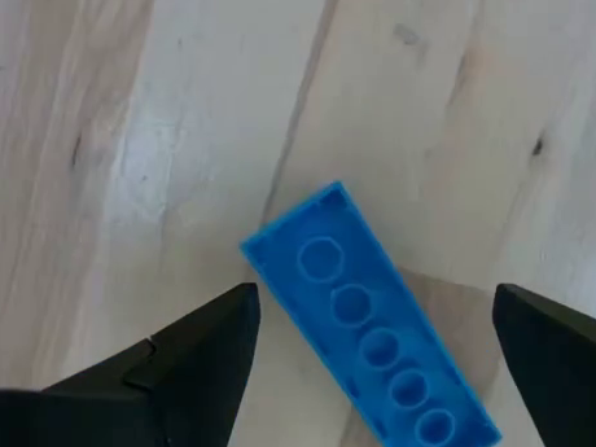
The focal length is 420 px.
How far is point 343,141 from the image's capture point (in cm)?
12.4

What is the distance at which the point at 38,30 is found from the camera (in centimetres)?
11.7

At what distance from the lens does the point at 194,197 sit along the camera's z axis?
124 millimetres

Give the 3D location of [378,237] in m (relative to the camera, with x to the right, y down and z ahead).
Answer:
(0.025, 0.004, 0.128)

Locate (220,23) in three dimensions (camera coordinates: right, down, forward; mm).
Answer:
(-21, -55, 118)

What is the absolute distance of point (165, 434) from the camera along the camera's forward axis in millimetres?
63

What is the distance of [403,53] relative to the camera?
12.2 cm

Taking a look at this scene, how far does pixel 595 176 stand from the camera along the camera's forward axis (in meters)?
0.130

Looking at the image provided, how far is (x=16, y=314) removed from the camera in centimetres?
12.5

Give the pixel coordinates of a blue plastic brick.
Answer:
(372, 349)

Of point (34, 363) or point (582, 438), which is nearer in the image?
point (582, 438)

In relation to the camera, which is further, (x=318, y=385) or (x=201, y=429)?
(x=318, y=385)

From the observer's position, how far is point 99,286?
0.412 ft

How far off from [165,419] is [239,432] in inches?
3.17

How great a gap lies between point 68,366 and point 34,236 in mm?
39

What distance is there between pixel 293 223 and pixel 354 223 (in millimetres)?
17

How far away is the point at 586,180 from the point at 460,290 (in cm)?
5.6
